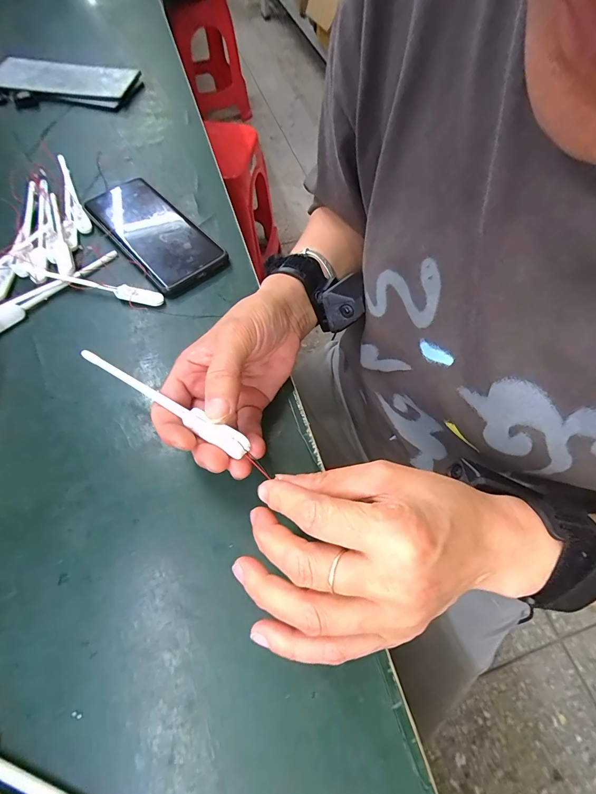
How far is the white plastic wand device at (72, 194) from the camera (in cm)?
39.4
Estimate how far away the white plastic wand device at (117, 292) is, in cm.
32.6
